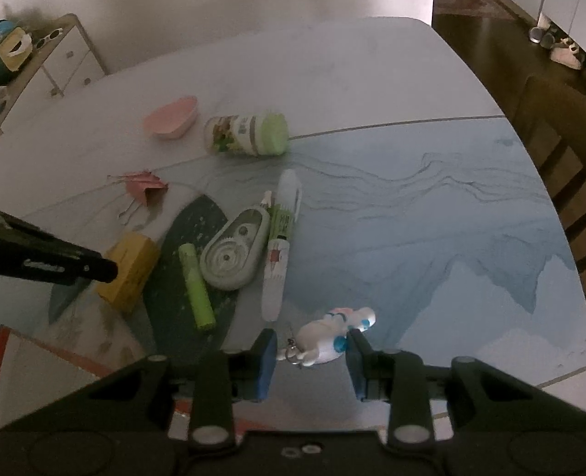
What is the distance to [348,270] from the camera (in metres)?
0.28

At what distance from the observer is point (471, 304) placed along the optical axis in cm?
24.3

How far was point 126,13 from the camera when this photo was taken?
3.027 ft

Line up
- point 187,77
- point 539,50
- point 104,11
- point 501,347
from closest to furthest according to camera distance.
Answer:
point 501,347, point 187,77, point 104,11, point 539,50

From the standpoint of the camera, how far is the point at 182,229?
327mm

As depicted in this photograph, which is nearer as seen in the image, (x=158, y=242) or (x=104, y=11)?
(x=158, y=242)

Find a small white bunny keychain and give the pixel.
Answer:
(331,336)

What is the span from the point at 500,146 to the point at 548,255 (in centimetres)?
13.1

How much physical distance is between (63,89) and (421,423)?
122.9 centimetres

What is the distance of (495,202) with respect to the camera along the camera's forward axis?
281 millimetres

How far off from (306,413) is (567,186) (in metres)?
0.46

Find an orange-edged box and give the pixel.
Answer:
[21, 371]

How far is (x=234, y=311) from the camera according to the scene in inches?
10.91

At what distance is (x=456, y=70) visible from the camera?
37.9 cm

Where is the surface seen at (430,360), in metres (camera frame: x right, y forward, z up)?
(0.103, 0.229, -0.091)

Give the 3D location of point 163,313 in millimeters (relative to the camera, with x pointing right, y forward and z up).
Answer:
(-117, 288, -66)

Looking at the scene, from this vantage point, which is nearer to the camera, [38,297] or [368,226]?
[368,226]

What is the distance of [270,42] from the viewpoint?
472 mm

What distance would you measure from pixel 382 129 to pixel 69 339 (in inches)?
15.76
